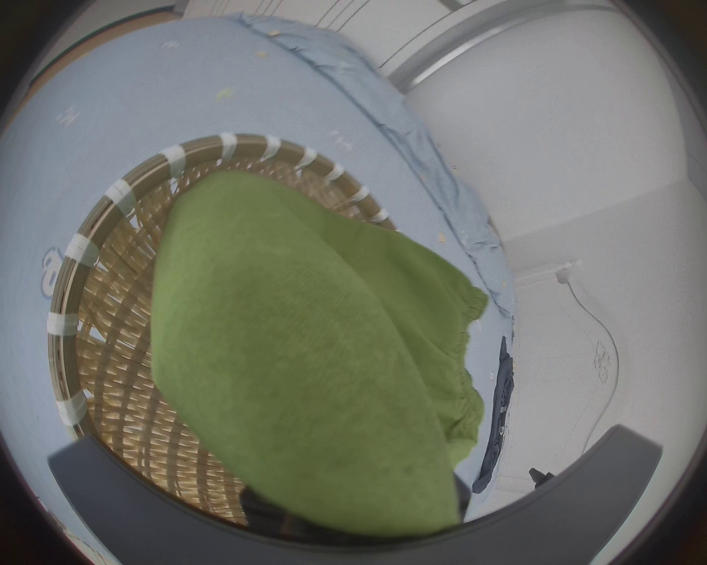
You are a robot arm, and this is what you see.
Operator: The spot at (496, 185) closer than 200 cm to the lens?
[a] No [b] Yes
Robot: [b]
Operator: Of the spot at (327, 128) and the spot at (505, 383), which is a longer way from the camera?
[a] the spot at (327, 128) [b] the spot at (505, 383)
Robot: [b]
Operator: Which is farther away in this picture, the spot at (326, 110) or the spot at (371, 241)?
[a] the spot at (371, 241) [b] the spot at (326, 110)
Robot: [b]
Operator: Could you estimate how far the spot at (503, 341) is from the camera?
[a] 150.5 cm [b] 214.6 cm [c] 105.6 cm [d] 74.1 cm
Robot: [d]
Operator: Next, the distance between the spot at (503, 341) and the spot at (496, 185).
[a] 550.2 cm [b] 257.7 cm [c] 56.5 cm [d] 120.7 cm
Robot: [d]
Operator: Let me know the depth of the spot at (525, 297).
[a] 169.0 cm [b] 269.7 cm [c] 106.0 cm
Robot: [c]
